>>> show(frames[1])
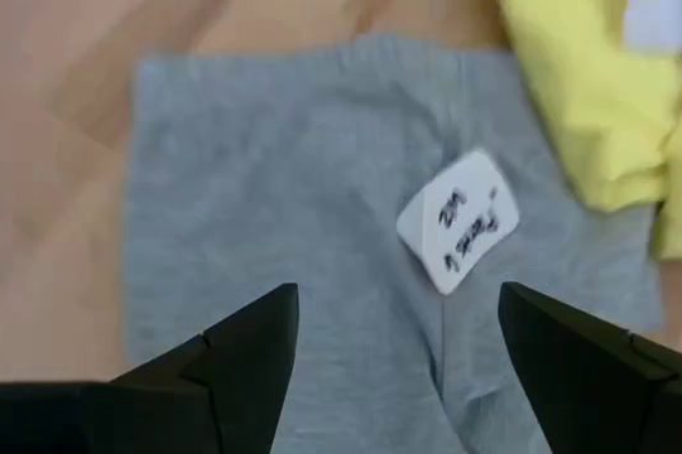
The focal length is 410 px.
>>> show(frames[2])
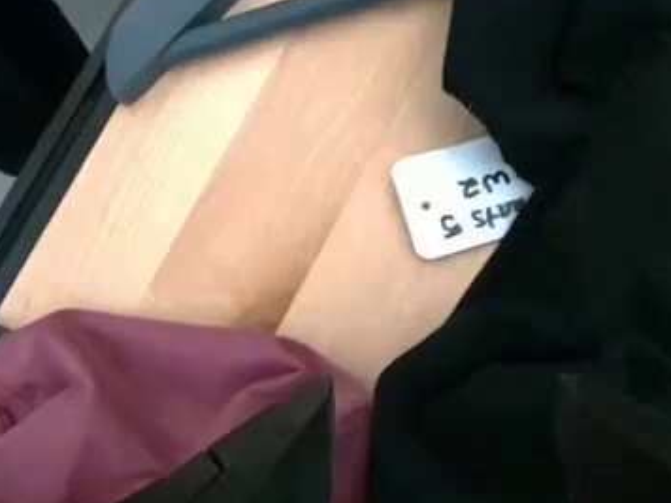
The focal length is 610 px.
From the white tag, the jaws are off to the left as seen in the photo.
